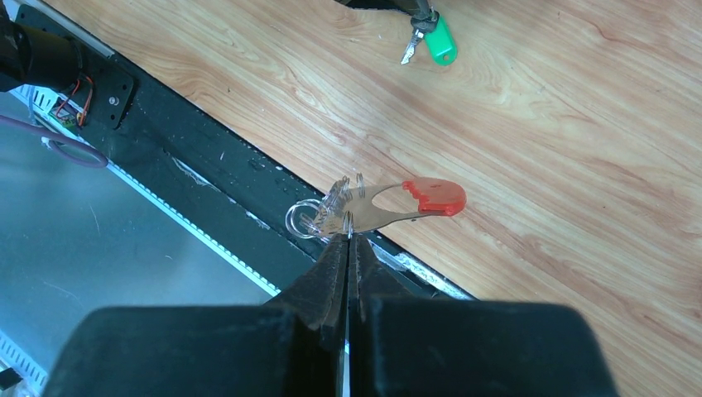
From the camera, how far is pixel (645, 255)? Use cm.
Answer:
30 centimeters.
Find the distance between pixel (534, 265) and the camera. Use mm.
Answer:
324 millimeters.
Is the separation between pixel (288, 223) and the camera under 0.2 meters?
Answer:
Nope.
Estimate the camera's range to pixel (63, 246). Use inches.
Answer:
19 inches.
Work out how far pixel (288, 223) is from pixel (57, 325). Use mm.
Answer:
404 millimeters.
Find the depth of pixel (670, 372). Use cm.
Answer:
30 centimeters.
